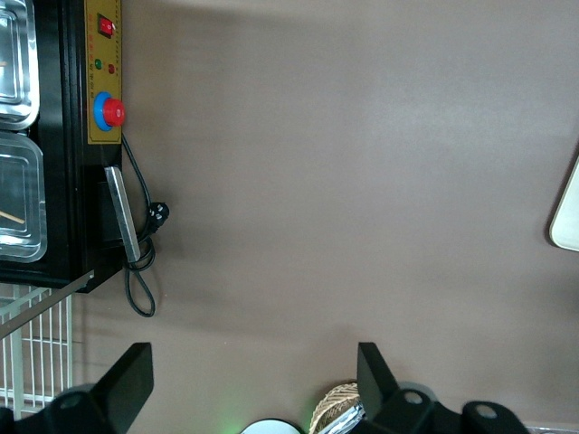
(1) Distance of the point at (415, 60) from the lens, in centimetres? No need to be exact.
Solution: From the viewpoint of this photo, the point at (415, 60) is 54 cm away.
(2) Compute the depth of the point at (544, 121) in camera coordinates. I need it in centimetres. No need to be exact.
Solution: Along the camera's viewing axis, the point at (544, 121) is 56 cm out.
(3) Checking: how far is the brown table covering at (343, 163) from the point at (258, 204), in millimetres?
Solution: The Euclidean distance from the brown table covering at (343, 163) to the point at (258, 204) measures 161 mm.
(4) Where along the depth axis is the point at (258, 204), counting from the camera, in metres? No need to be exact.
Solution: The range from the camera to the point at (258, 204) is 0.61 m.
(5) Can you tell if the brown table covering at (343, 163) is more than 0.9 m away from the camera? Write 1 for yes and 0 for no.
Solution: 0
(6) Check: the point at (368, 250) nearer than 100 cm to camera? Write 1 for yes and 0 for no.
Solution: 1
